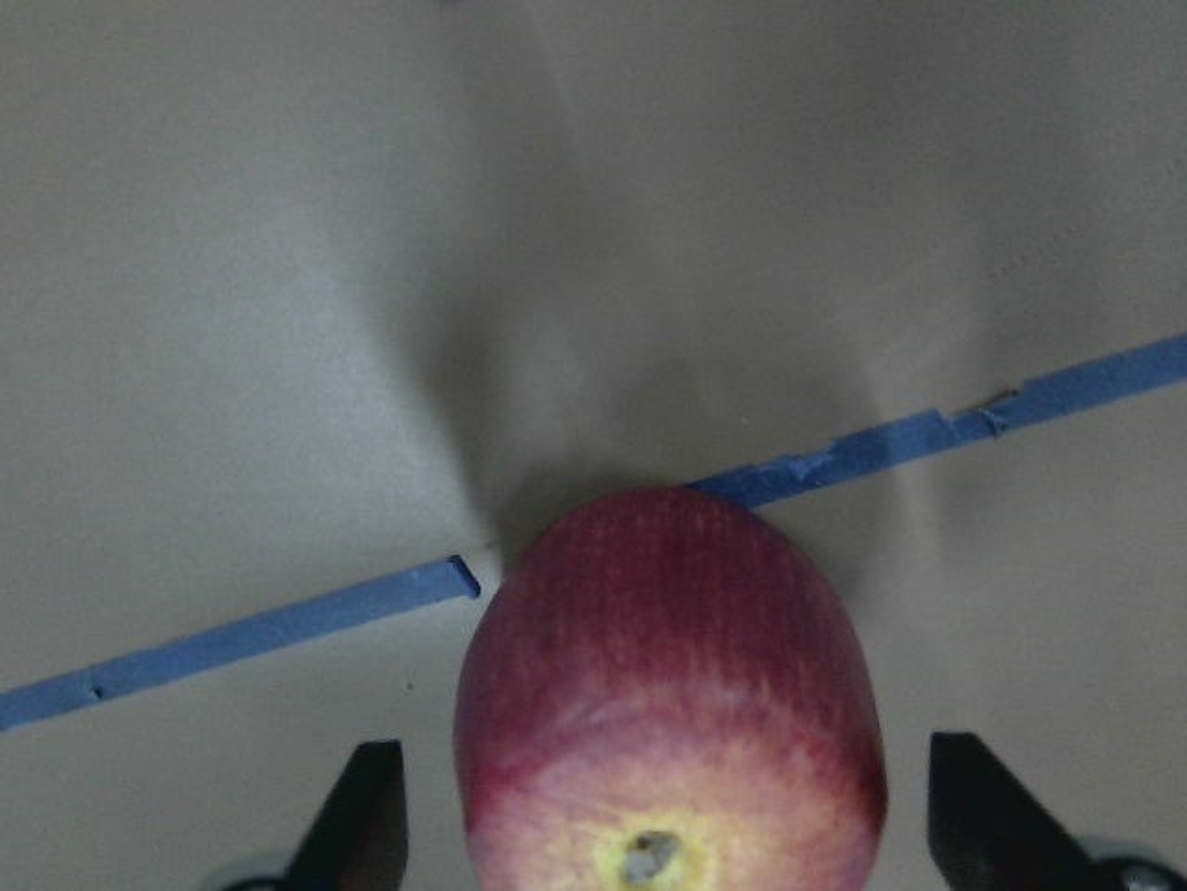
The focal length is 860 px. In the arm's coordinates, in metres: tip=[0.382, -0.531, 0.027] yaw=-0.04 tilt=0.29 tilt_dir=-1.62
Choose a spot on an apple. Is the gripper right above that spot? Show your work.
Apple: at (664, 723)
Where the gripper would land: (650, 650)
Error right in the picture ~ -0.001 m
Error up in the picture ~ 0.035 m, ignoring height (the point only appears below the landing spot because of the viewpoint)
Picture right, in the arm's axes = (cos(yaw), sin(yaw)) = (cos(-0.04), sin(-0.04)) = (0.999, -0.040)
Picture up, in the arm's axes = (-sin(yaw), cos(yaw)) = (0.040, 0.999)
Move = error right * picture right + error up * picture up = -0.001 * (0.999, -0.040) + 0.035 * (0.040, 0.999) = (0.000, 0.035) m
Target = tip + move = (0.382, -0.531) + (0.000, 0.035) = (0.382, -0.496) m
Distance to move = sqrt(0.000**2 + 0.035**2) = 0.035 m
Lined up (within 0.02 m)? 0.035 >= 0.02, so no
